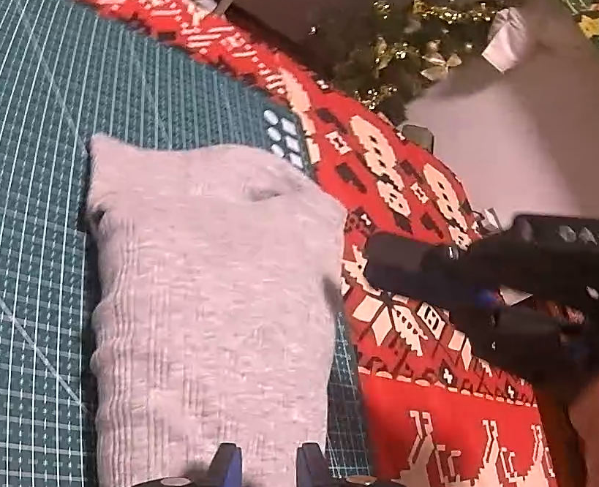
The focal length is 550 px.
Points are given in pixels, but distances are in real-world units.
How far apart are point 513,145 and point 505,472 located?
1197 millimetres

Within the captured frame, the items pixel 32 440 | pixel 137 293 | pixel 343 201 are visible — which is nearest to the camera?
pixel 32 440

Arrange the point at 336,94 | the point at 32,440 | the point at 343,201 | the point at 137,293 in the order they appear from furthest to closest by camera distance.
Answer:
1. the point at 336,94
2. the point at 343,201
3. the point at 137,293
4. the point at 32,440

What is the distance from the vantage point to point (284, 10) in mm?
1714

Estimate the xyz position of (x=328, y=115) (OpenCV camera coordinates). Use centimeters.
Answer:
(2.8, -12.0, 50.2)

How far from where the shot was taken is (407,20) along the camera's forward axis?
5.135ft

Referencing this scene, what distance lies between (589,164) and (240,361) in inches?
51.79

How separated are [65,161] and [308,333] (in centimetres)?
14.4

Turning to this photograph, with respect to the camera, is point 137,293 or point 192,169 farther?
point 192,169

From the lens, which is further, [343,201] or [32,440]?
[343,201]

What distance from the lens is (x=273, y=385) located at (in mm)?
205

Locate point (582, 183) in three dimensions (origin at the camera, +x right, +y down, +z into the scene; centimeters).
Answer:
(71.4, -17.5, 124.8)

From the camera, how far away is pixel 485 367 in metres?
0.473

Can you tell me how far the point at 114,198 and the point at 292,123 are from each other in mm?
233

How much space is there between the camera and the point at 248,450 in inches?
7.25

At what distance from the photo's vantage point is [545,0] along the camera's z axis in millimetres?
1347

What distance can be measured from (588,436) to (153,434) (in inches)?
6.57

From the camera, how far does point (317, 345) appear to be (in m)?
0.234

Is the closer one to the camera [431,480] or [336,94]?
[431,480]

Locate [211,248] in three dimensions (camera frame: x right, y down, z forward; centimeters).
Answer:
(-3.7, 0.2, 22.6)

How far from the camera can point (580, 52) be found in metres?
1.301

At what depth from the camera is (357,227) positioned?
42.3 cm

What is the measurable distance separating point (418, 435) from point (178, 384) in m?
0.218
